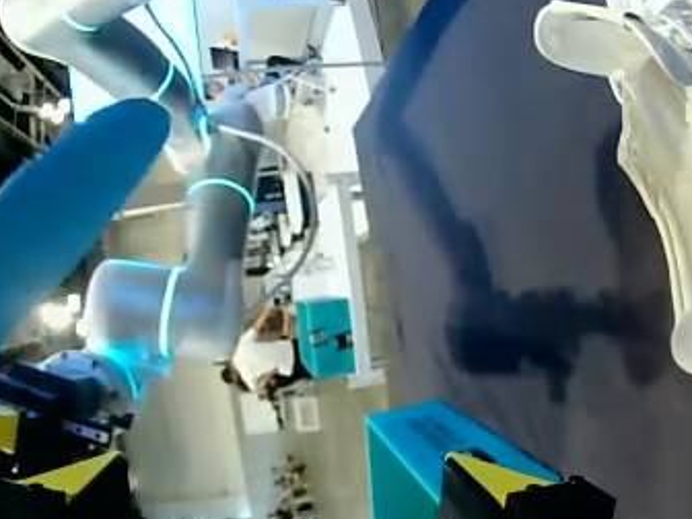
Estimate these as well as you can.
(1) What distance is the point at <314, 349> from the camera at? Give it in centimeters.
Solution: 158.0
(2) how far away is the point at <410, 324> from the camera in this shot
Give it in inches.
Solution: 33.6
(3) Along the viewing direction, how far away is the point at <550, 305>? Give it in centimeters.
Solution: 42.9
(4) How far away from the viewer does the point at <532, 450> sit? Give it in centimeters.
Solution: 45.8
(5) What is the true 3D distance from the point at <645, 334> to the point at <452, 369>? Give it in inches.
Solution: 16.3
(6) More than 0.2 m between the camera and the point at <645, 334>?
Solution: yes
